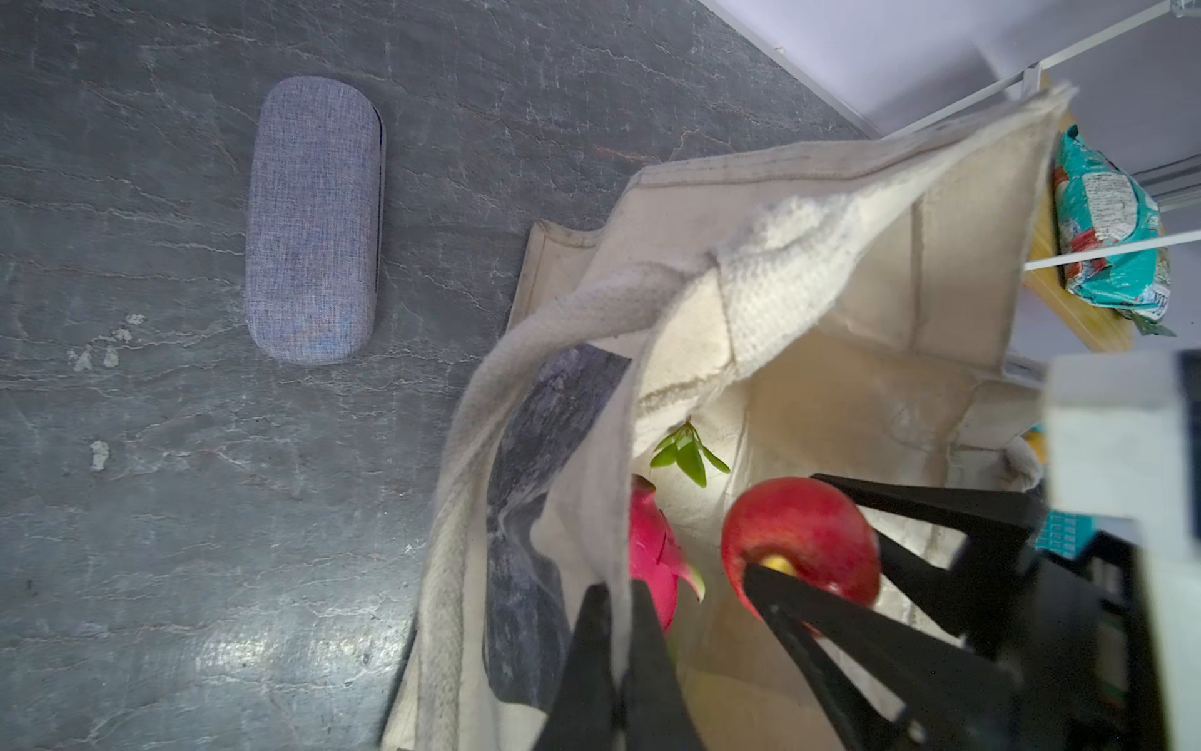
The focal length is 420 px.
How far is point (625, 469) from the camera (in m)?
0.077
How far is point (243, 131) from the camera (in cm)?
25.2
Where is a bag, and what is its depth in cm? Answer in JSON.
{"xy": [810, 321], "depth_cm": 9.1}
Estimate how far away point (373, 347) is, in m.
0.278
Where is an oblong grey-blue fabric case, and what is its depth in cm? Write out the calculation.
Pixel: (314, 207)
Opposite edges: (303, 364), (324, 78)
Span in pixels = sqrt((324 - 303)**2 + (364 - 78)**2) = 287 px
Actual span ~ 15.8 cm
Distance from the camera = focal length * actual span / span in pixels = 420 * 15.8 / 287 = 23.1 cm
